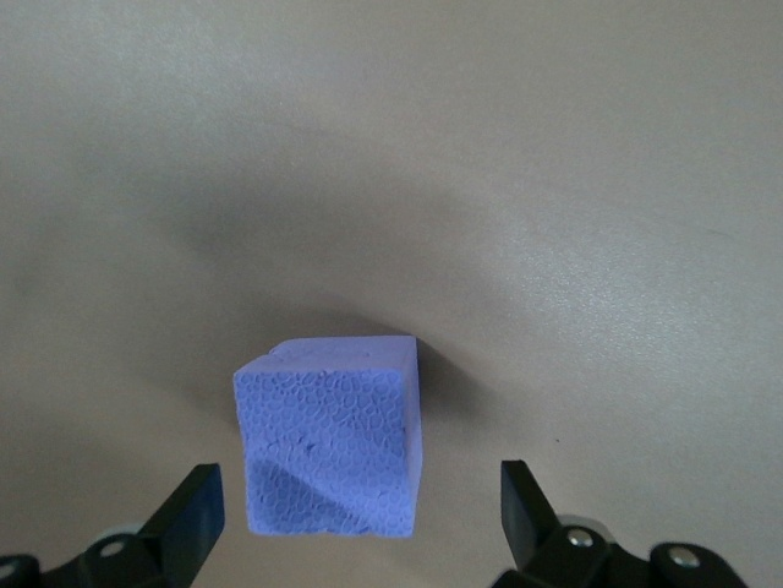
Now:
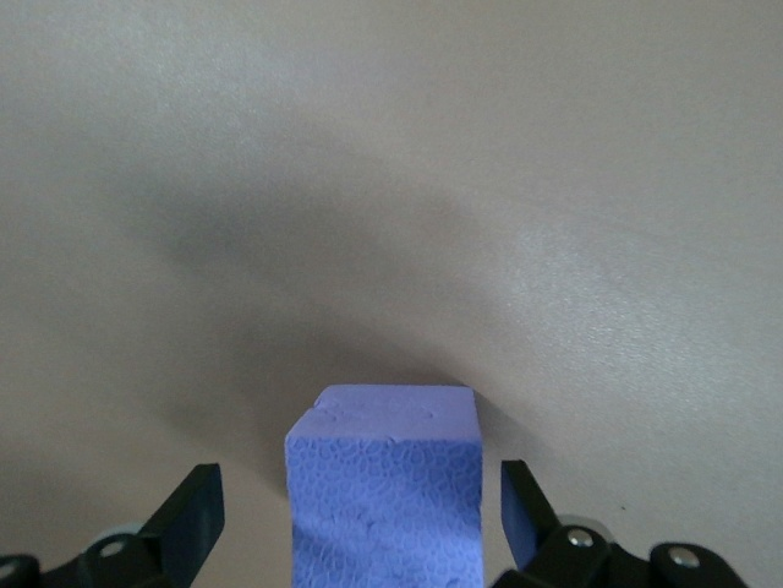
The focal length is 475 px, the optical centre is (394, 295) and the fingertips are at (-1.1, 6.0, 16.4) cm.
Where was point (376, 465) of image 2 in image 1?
[311, 394]
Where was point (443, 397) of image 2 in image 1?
[386, 343]
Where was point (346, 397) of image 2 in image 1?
[299, 346]
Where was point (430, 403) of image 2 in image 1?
[371, 347]
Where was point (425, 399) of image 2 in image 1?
[368, 345]
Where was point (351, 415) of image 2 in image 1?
[297, 358]
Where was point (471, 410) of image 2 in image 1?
[408, 352]
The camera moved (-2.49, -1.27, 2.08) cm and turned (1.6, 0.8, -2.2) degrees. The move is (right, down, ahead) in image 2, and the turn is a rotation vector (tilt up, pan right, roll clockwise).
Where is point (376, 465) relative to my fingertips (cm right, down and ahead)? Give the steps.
In image 1: (311, 394)
Lens distortion: small
With the camera's turn undone = (311, 394) rotated by (-1.6, -0.8, 2.2) degrees = (300, 405)
Shift in x = 300 - 376 = -76 px
Pixels from centre = 300 - 394 = -94 px
Depth = (focal length * move right - pixels from centre * move ahead) / shift = (475 * (-2.49) - (-94) * 2.08) / (-76) = (-1182.75 - (-195.52)) / (-76) = -987.23 / (-76) = 13.0 cm
Right of the camera = (x - centre x) * depth / focal length = (376 - 394) * 13.0 / 475 = -0.5 cm
Down from the camera = (y - centre y) * depth / focal length = (465 - 295) * 13.0 / 475 = 4.7 cm
Offset = (right, down, depth) - fingertips = (-0.5, 4.7, 13.0) - (-1.1, 6.0, 16.4) = (0.6, -1.3, -3.4) cm
Is that point where the fingertips would close? maybe
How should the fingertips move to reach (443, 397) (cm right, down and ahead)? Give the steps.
In image 1: (386, 343)
Lens distortion: small
With the camera's turn undone = (386, 343) rotated by (-1.6, -0.8, 2.2) degrees = (377, 356)
Shift in x = 377 - 443 = -66 px
Pixels from centre = 377 - 394 = -17 px
Depth = (focal length * move right - pixels from centre * move ahead) / shift = (475 * (-2.49) - (-17) * 2.08) / (-66) = (-1182.75 - (-35.36)) / (-66) = -1147.39 / (-66) = 17.4 cm
Right of the camera = (x - centre x) * depth / focal length = (443 - 394) * 17.4 / 475 = 1.8 cm
Down from the camera = (y - centre y) * depth / focal length = (397 - 295) * 17.4 / 475 = 3.7 cm
Offset = (right, down, depth) - fingertips = (1.8, 3.7, 17.4) - (-1.1, 6.0, 16.4) = (2.9, -2.3, 1.0) cm
Is that point where the fingertips would close? no
